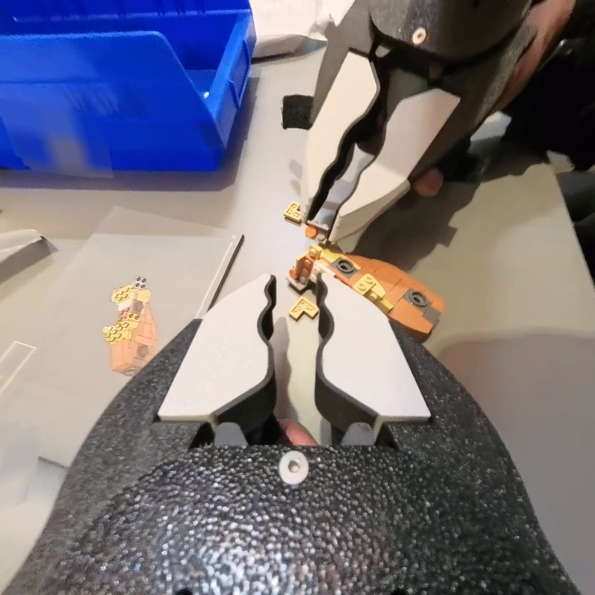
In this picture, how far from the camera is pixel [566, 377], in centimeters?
Approximately 15.5cm.

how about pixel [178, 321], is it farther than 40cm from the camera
No.

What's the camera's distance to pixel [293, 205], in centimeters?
Approximately 22.0cm.

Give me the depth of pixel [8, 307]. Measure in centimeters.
Approximately 19.0cm.

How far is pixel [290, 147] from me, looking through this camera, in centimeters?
Approximately 25.7cm.

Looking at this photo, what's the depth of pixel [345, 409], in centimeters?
Approximately 6.7cm.

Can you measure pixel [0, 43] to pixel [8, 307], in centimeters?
Approximately 17.3cm.

